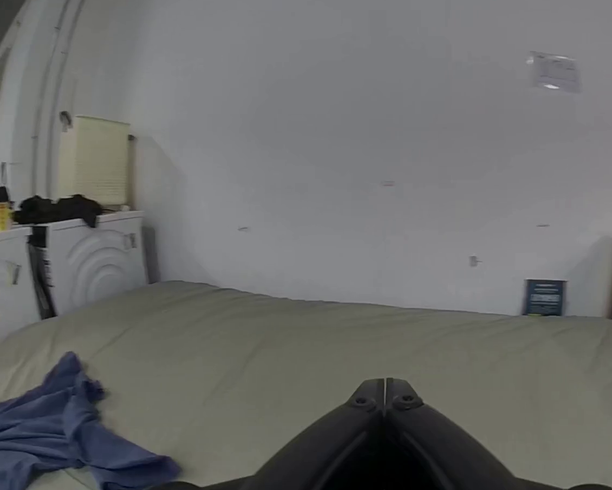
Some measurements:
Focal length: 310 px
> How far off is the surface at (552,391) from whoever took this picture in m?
0.45 m
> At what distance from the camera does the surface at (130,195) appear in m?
1.69 m
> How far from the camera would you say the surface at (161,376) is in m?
0.66 m
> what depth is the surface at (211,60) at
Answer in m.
1.38 m
